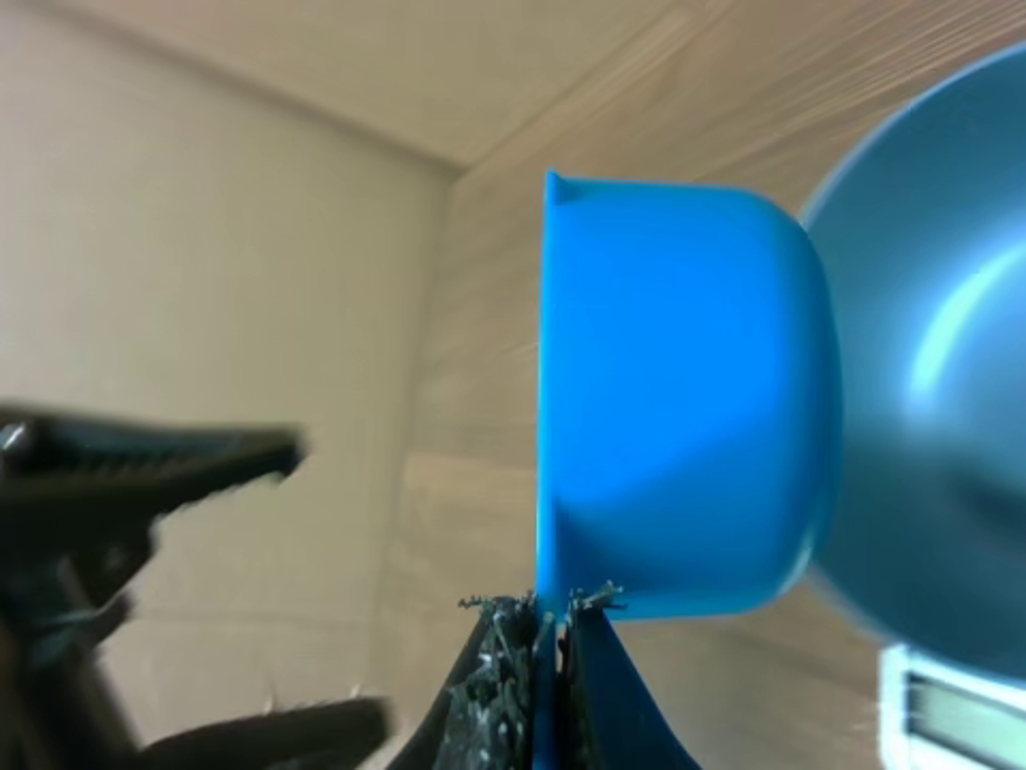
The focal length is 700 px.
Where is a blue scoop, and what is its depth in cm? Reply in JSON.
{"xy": [689, 356], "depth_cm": 9.4}
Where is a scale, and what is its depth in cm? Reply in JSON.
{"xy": [965, 724], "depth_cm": 24.3}
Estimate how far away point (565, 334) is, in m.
0.094
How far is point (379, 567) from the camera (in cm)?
87.5
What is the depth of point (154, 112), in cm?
72.7
